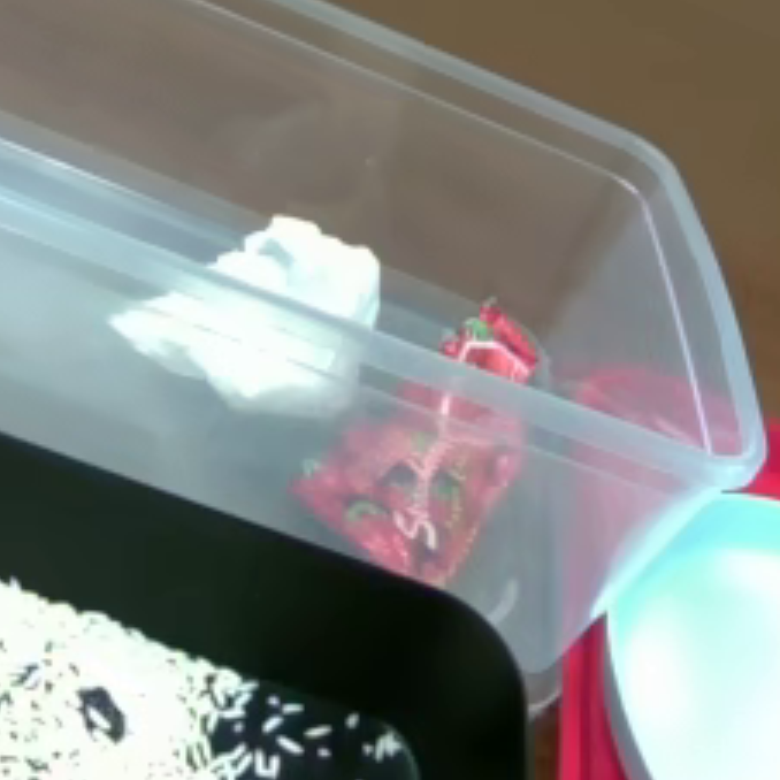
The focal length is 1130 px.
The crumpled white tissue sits 249 mm from the camera.
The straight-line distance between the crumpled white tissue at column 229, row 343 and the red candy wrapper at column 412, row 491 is 59 mm.
